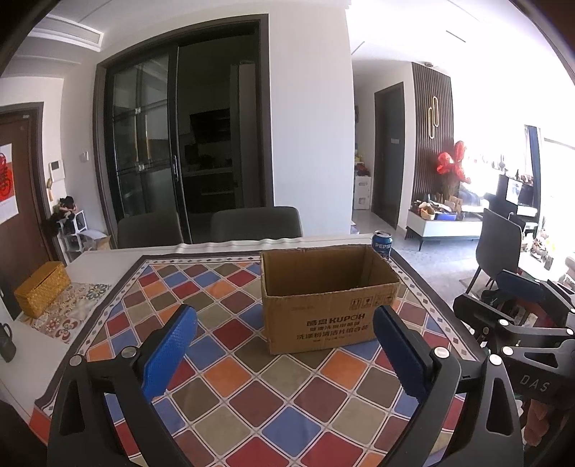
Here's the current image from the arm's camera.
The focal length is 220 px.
Estimate the camera's range to the surface at <450, 158>.

Approx. 6.5 feet

So which is further, the surface at <440, 112> or the chequered tablecloth seen at <229, 380>?

The surface at <440, 112>

how far away is the blue Pepsi can seen at <382, 244> from the chequered tablecloth seen at <229, 380>

Approx. 1.7 feet

How much is the distance from the surface at <433, 124> to the open brown cardboard box seen at <323, 301>?

Approx. 9.1 feet

Estimate the distance from the camera to the blue Pepsi can seen at <382, 244>.

Approx. 2.0 feet

Camera-wise, the open brown cardboard box seen at <323, 301> or the surface at <302, 140>, which is closer?

The open brown cardboard box seen at <323, 301>

I need to know which is nearer the camera, the surface at <433, 124> or the surface at <337, 415>.

The surface at <337, 415>

